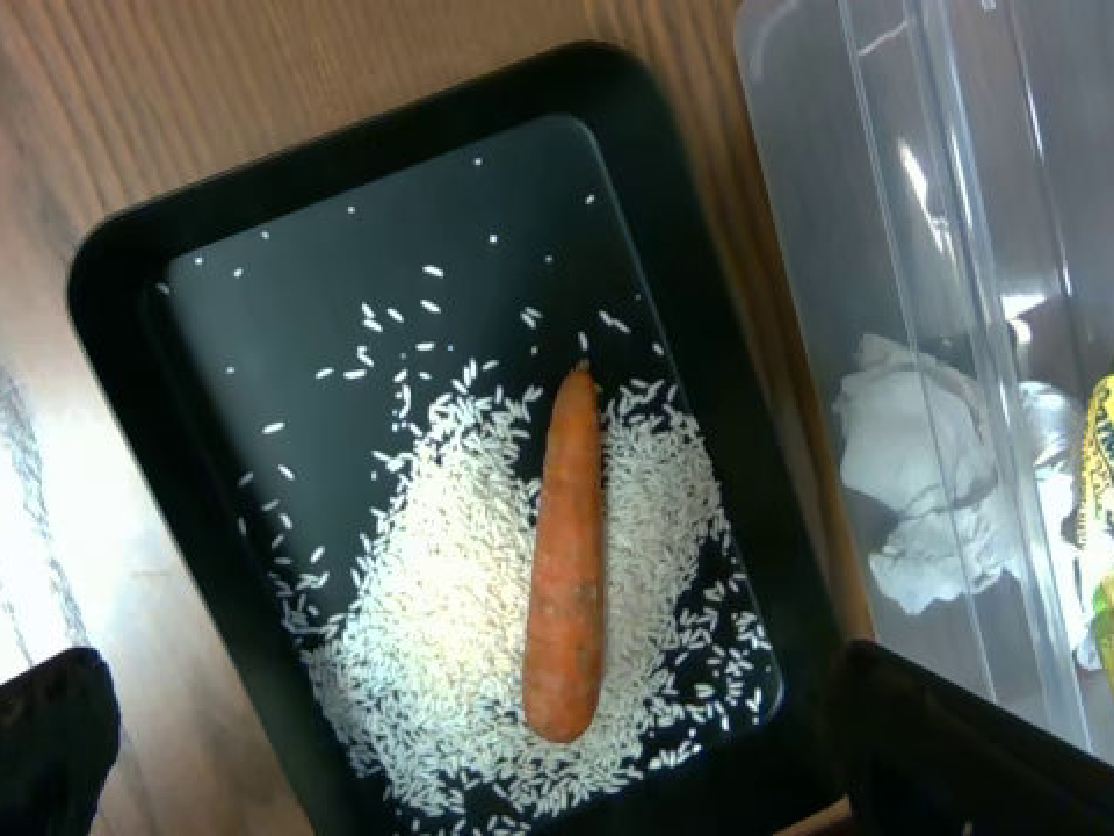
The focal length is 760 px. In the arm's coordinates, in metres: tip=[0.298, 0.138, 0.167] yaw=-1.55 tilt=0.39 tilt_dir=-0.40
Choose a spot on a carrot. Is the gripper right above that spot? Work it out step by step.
Carrot: at (567, 602)
Spot straight below the gripper: (377, 465)
Gap right in the picture ≈ 0.062 m
Gap up in the picture ≈ -0.043 m
Picture right, in the arm's axes = (cos(yaw), sin(yaw)) = (cos(-1.55), sin(-1.55)) = (0.021, -1.000)
Picture up, in the arm's axes = (-sin(yaw), cos(yaw)) = (1.000, 0.021)
Move = gap right * picture right + gap up * picture up = 0.062 * (0.021, -1.000) + (-0.043) * (1.000, 0.021) = (-0.042, -0.063) m
Target = tip + move = (0.298, 0.138) + (-0.042, -0.063) = (0.256, 0.075) m
Distance to move = sqrt((-0.042)^2 + (-0.063)^2) = 0.076 m
Lined up (within 0.02 m)? 0.076 >= 0.02, so no
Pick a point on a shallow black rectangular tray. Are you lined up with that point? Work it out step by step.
Shallow black rectangular tray: at (546, 224)
Spot straight below the gripper: (377, 465)
Gap right in the picture ≈ 0.059 m
Gap up in the picture ≈ 0.086 m
Picture right, in the arm's axes = (cos(yaw), sin(yaw)) = (cos(-1.55), sin(-1.55)) = (0.021, -1.000)
Picture up, in the arm's axes = (-sin(yaw), cos(yaw)) = (1.000, 0.021)
Move = gap right * picture right + gap up * picture up = 0.059 * (0.021, -1.000) + 0.086 * (1.000, 0.021) = (0.087, -0.057) m
Target = tip + move = (0.298, 0.138) + (0.087, -0.057) = (0.385, 0.081) m
Distance to move = sqrt(0.087^2 + (-0.057)^2) = 0.104 m
Lined up (within 0.02 m)? 0.104 >= 0.02, so no
